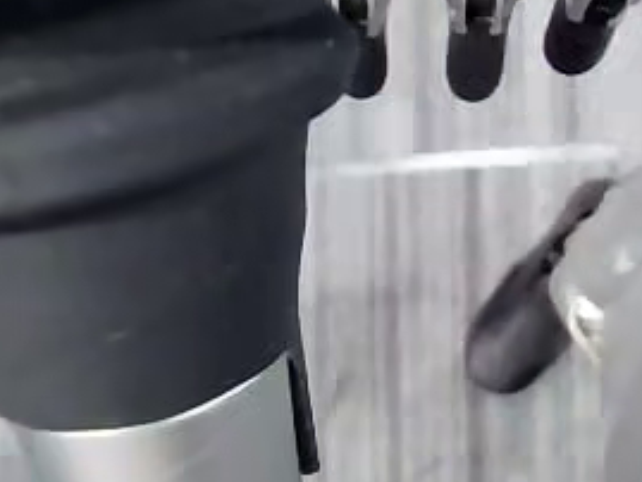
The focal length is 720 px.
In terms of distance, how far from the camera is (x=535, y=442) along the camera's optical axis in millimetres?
561

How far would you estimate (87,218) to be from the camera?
0.173 feet

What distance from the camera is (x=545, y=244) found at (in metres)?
0.568

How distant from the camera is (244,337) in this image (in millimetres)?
62

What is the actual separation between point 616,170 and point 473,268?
0.446 feet

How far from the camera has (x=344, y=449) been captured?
619 mm

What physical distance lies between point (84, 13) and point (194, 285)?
0.021m

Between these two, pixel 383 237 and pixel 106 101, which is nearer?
pixel 106 101

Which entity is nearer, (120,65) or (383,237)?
(120,65)

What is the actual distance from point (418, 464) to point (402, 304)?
0.133 metres

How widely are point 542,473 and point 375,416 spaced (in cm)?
14.3

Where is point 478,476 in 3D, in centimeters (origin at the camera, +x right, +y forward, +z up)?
(12.7, 57.5, -18.9)

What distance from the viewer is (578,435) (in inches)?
21.65

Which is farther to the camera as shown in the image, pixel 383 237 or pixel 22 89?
pixel 383 237

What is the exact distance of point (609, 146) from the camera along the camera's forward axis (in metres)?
0.562

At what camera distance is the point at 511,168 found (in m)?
0.589

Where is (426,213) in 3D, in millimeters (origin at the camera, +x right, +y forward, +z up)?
(89, 612, 24)

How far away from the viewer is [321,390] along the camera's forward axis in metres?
0.633

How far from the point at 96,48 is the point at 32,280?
0.060ft

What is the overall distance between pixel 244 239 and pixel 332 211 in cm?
58.6

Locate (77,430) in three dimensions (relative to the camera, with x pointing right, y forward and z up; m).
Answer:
(-0.020, 0.062, -0.016)
